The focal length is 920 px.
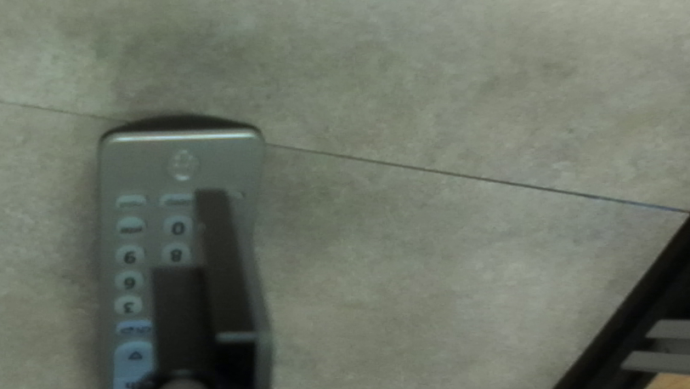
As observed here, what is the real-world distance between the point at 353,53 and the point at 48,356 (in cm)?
16.5

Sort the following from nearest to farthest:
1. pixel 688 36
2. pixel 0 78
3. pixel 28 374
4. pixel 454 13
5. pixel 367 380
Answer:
pixel 0 78 → pixel 454 13 → pixel 688 36 → pixel 28 374 → pixel 367 380

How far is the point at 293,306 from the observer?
35.2 cm

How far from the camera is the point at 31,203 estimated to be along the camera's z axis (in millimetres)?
290

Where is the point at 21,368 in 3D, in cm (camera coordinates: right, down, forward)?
(-12.5, 6.8, 34.0)

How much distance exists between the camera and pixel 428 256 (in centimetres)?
35.1

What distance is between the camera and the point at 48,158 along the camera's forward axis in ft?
0.921

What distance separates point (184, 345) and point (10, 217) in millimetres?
196

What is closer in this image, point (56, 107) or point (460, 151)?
point (56, 107)

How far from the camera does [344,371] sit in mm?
384

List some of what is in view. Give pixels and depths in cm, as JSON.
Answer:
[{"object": "grey remote", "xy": [183, 163], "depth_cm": 26.3}]

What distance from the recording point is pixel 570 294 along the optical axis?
0.384 meters

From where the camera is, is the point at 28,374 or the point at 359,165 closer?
the point at 359,165

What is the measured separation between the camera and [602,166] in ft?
1.121

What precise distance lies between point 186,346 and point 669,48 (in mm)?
240

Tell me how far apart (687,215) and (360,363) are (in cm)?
13.4

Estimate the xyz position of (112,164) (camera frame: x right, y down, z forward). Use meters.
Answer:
(-0.066, -0.009, 0.257)

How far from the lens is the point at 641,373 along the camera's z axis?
0.403 metres
